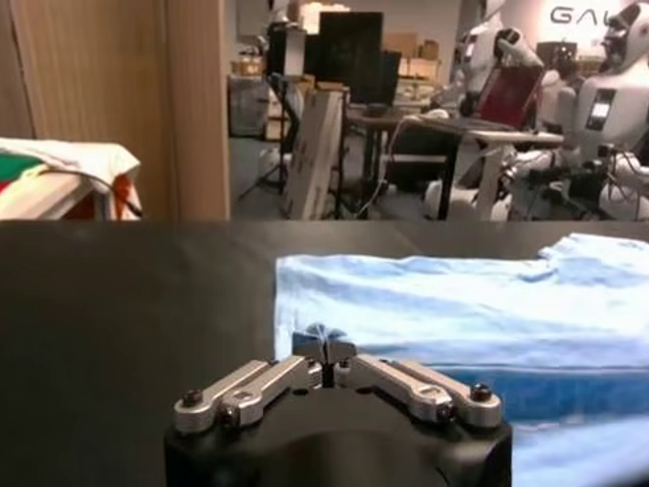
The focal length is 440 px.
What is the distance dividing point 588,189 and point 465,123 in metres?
0.632

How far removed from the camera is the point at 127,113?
5.421 ft

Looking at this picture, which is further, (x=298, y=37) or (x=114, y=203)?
(x=298, y=37)

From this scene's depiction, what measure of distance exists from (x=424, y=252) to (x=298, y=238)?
0.151 metres

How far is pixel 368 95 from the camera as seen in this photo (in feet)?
10.624

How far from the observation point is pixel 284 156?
3808 millimetres

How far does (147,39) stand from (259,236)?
4.769ft

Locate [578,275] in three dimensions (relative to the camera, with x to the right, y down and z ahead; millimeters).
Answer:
(260, 33, 453)

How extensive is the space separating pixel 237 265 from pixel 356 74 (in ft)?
6.151

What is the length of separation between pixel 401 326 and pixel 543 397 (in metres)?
0.106

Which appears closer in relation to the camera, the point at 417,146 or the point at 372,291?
the point at 372,291

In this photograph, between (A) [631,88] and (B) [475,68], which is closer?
(A) [631,88]

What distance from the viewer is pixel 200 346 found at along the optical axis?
322mm

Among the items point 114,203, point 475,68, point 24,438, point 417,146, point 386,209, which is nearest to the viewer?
point 24,438

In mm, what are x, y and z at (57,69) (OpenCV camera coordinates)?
(-923, -600, 1449)

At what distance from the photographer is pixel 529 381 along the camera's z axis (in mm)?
287

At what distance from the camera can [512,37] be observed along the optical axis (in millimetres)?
2591

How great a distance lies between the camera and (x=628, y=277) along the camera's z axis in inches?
17.98

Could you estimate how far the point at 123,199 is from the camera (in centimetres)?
108.6

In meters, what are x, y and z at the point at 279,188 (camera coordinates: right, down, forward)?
(-0.385, -0.464, 3.670)

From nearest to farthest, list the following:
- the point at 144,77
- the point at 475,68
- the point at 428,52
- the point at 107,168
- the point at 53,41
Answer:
1. the point at 107,168
2. the point at 53,41
3. the point at 144,77
4. the point at 475,68
5. the point at 428,52

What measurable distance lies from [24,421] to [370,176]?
214.7cm

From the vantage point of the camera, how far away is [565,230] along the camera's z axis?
620mm
